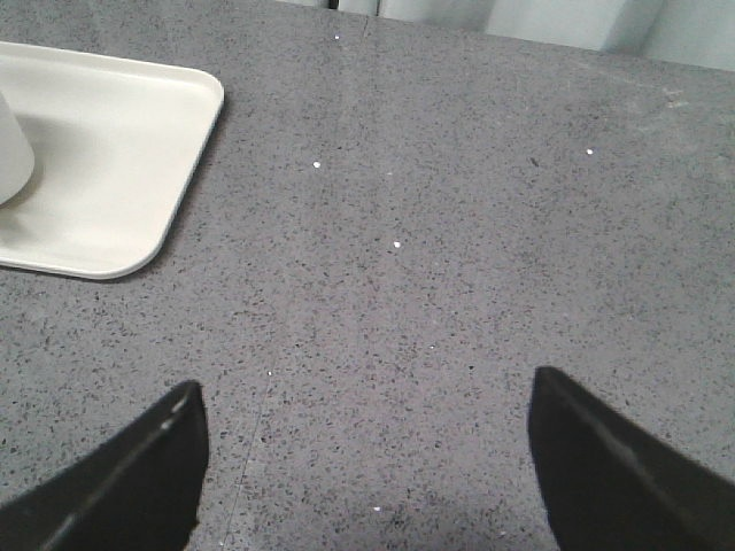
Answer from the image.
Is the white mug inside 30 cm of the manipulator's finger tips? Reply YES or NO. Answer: NO.
